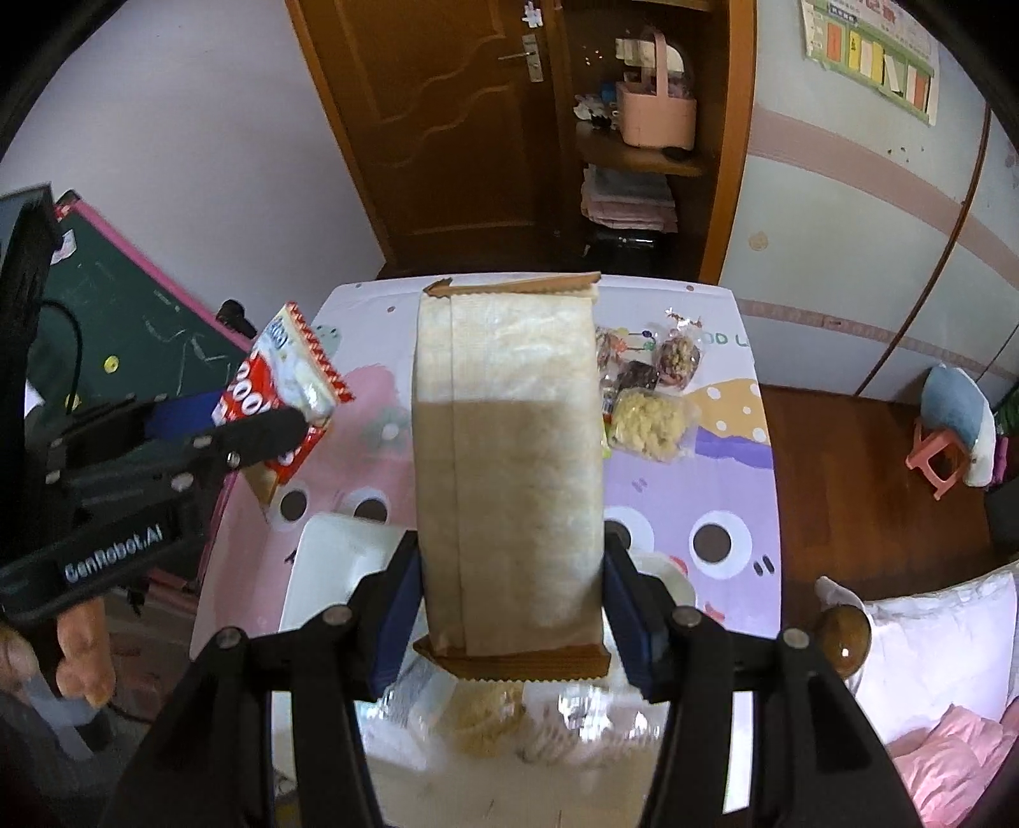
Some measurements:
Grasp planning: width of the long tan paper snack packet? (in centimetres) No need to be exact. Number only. 5
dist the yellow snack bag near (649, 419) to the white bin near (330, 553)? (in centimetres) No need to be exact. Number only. 33
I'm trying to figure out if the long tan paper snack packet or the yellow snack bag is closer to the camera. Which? long tan paper snack packet
